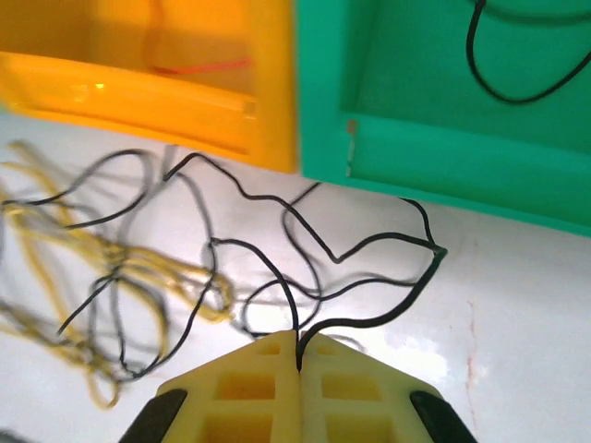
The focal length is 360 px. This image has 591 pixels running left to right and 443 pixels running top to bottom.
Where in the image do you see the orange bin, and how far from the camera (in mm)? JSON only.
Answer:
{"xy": [138, 92], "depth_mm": 115}

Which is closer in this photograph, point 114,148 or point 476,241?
point 476,241

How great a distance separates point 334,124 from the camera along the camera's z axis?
0.311 feet

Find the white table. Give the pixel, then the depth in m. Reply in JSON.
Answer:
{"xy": [526, 305], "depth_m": 0.139}

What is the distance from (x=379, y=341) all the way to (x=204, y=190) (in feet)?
0.332

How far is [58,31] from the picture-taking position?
5.69 inches

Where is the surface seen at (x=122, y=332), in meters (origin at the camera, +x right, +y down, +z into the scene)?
(-0.088, 0.057, 0.185)

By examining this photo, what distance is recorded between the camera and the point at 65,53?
0.149 m

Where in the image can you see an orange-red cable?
(203, 67)

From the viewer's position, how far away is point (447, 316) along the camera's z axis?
146 mm

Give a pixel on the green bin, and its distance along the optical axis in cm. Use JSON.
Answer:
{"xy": [443, 148], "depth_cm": 9.8}

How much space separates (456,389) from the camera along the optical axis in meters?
0.150

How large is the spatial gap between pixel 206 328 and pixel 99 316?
61mm

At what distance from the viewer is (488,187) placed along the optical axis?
0.337ft

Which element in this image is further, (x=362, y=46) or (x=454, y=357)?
(x=454, y=357)

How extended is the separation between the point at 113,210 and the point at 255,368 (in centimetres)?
13.6

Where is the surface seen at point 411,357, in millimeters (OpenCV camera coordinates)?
(50, 57, 152)

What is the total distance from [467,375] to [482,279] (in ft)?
0.135

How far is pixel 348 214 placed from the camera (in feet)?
0.493

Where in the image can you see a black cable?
[369, 322]

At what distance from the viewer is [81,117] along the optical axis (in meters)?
0.133
